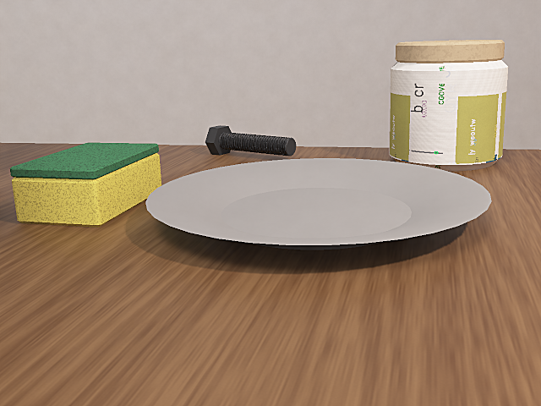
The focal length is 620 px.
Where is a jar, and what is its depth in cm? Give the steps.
Location: (448, 103)
Endpoints: (389, 103), (504, 105)
Apparent size = sqrt((504 - 389)**2 + (105 - 103)**2) = 115 px
Actual size ~ 8.6 cm
Distance = focal length * actual size / apparent size = 620 * 8.6 / 115 = 46.4 cm
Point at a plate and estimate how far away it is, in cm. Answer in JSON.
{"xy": [318, 202], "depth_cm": 38.3}
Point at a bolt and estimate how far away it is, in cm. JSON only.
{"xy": [245, 142], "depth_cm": 54.4}
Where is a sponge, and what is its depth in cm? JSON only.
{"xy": [85, 183], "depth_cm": 35.3}
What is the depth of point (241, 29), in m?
2.951
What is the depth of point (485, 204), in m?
0.324
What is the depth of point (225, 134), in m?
0.560
